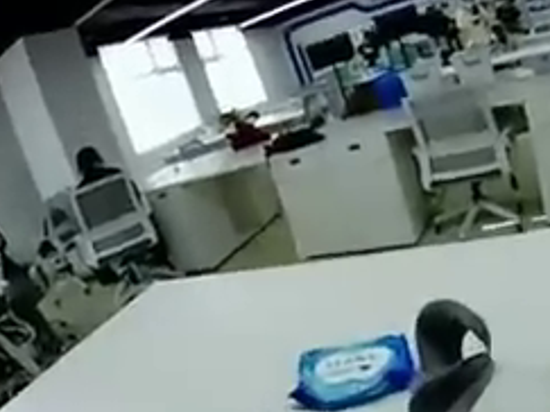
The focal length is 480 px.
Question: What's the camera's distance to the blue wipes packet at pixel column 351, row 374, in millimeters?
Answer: I'd say 642 millimeters.

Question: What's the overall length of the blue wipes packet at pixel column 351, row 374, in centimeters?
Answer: Looks like 16.6 centimeters.

